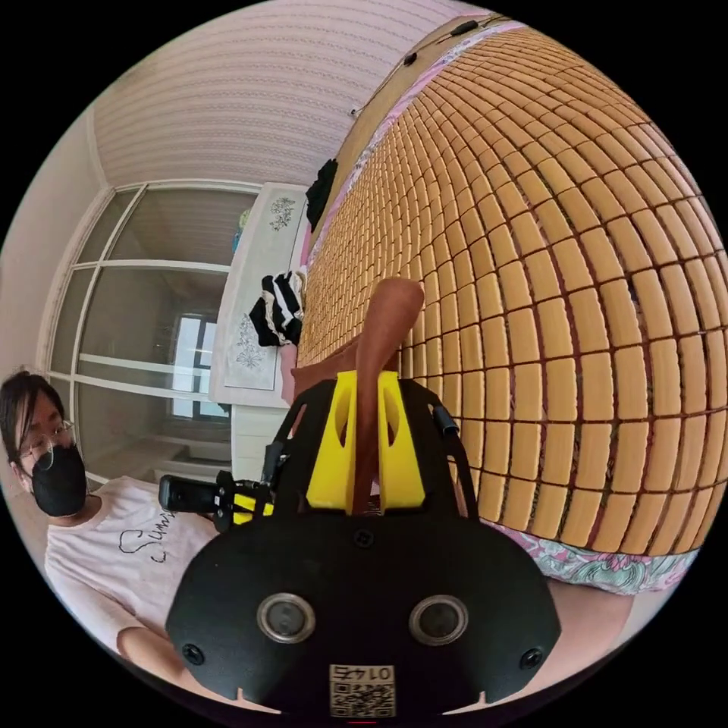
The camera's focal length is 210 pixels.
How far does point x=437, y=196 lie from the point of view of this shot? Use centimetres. 23.3 centimetres
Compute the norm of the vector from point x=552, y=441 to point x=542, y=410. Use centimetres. 2.3 centimetres
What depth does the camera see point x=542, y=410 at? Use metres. 0.117 metres
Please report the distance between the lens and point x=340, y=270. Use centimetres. 60.8 centimetres
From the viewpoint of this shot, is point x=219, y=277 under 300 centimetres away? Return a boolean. true
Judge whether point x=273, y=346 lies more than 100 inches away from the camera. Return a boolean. false
